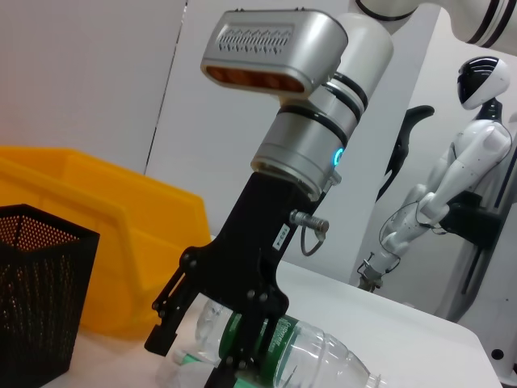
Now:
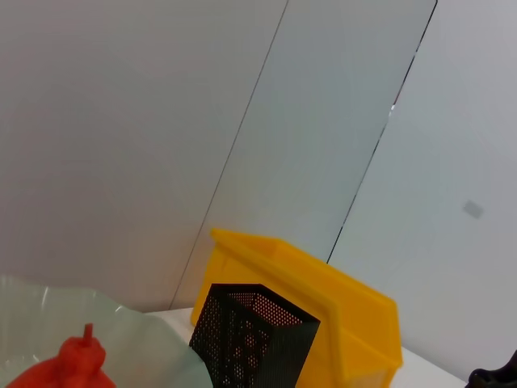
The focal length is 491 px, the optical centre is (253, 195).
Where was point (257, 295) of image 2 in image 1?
[22, 218]
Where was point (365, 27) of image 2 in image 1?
out of view
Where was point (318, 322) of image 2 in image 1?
[97, 235]
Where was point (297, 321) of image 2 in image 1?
[74, 239]
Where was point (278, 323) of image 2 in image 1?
[49, 245]
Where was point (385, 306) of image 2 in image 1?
[191, 204]
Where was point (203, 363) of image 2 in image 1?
out of view
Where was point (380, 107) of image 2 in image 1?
out of view
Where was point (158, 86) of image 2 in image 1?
out of view
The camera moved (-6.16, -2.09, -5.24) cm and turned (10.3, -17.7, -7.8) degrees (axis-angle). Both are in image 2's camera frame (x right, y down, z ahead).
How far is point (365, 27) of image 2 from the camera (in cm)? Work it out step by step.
In image 1: out of view, so can't triangulate
Estimated depth ≈ 74.2 cm
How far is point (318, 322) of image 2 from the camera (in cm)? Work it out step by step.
In image 1: (97, 235)
Lens distortion: small
With the camera's turn undone = (97, 235) rotated by (-10.3, 17.7, 7.8) degrees = (242, 311)
Disparity in x = 242 - 318 = -76 px
Pixels from centre = 242 - 253 = -11 px
Depth = (focal length · move right - pixels from centre · move ahead) / disparity = (491 · (-6.16) - (-11) · (-5.24)) / (-76) = (-3024.56 - 57.64) / (-76) = -3082.2 / (-76) = 40.6 cm
